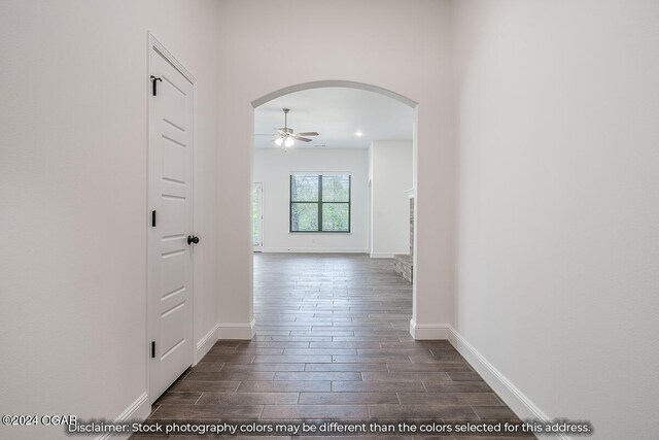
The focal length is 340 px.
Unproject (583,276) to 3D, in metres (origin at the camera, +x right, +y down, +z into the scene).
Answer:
(1.14, 0.25, 1.54)

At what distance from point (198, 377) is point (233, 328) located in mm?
789

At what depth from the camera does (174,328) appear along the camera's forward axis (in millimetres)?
2408

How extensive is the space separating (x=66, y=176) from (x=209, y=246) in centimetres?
173

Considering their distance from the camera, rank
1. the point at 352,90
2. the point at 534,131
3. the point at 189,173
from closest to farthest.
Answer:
the point at 534,131 < the point at 189,173 < the point at 352,90

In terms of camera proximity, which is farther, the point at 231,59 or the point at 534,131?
the point at 231,59

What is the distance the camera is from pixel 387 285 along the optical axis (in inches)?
233

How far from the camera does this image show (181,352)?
2520 millimetres

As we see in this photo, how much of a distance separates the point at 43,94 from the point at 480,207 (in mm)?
2656

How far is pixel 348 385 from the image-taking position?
240 cm

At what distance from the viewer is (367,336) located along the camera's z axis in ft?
11.1

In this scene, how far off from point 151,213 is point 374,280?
4.81 metres

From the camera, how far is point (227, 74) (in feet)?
10.8

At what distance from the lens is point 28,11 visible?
125 cm

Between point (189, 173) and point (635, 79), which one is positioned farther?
point (189, 173)

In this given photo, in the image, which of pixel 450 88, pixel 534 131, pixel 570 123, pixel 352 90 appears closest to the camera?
pixel 570 123

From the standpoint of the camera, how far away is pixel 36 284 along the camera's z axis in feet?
4.23

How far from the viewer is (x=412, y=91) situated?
329 centimetres

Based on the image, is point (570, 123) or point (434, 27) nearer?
point (570, 123)

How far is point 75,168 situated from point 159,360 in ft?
4.37

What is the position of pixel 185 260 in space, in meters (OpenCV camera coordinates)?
(-1.09, 0.30, 2.60)

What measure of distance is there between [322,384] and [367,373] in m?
0.37

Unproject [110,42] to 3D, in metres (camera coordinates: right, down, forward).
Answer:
(-1.09, -0.88, 1.71)
